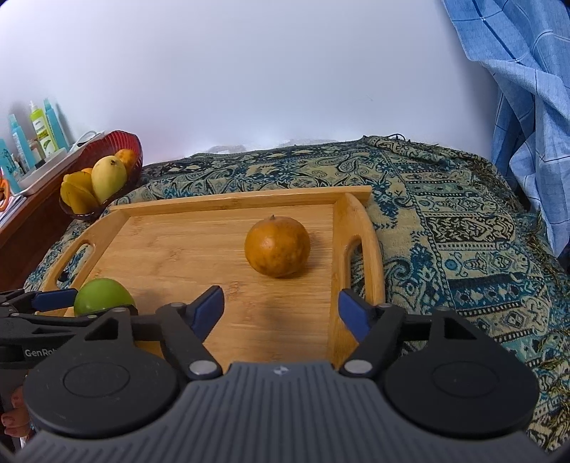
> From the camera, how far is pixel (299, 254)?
206 mm.
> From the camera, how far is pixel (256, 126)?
564 mm.
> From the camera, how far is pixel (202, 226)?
306 mm.
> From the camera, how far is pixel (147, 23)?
421 mm.
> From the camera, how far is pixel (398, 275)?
213 mm.
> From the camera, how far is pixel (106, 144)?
509 mm.
